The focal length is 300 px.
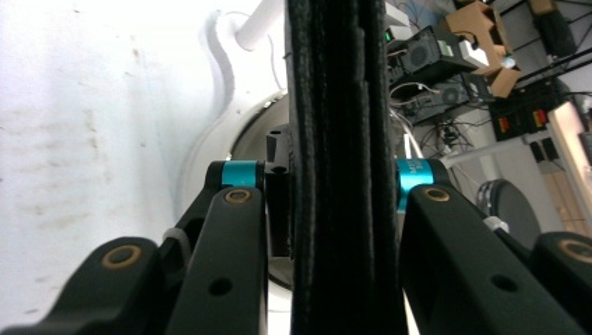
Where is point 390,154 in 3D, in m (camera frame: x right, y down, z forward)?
(0.020, -0.003, 0.065)

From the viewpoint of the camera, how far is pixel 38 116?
0.174 metres

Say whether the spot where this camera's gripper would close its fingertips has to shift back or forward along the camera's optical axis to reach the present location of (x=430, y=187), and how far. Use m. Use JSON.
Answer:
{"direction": "back", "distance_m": 0.032}

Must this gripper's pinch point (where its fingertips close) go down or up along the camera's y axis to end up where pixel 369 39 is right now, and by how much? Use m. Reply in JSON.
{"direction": "up", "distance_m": 0.033}

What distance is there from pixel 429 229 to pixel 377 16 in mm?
47

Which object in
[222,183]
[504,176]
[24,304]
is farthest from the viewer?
[504,176]

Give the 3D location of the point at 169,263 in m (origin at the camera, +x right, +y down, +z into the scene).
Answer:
(-0.027, 0.021, 0.065)

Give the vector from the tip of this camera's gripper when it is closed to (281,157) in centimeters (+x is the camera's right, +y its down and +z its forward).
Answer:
(-1.4, -1.0, -1.2)

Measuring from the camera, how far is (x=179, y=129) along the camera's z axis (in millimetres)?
222

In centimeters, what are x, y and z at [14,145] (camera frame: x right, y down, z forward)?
(-15.4, -1.2, 16.5)

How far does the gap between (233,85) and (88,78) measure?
9.9 cm

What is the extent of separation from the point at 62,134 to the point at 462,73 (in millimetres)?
1584

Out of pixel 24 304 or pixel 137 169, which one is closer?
pixel 24 304

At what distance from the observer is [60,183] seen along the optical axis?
0.172 m

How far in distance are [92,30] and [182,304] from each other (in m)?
0.228

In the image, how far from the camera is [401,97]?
1511 mm

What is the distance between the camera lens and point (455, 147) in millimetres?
1802

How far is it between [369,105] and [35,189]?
0.189m

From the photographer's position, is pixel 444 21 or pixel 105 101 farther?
pixel 444 21

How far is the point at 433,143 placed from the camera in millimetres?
1725

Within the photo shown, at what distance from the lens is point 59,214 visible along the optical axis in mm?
168

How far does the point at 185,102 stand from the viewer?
230mm

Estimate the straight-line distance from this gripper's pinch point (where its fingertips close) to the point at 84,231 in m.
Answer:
0.146

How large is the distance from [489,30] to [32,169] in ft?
8.373

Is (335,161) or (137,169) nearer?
(335,161)

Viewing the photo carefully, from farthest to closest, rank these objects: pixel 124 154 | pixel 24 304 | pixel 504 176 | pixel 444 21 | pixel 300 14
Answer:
pixel 444 21, pixel 504 176, pixel 124 154, pixel 24 304, pixel 300 14

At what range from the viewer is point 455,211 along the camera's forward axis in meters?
0.070
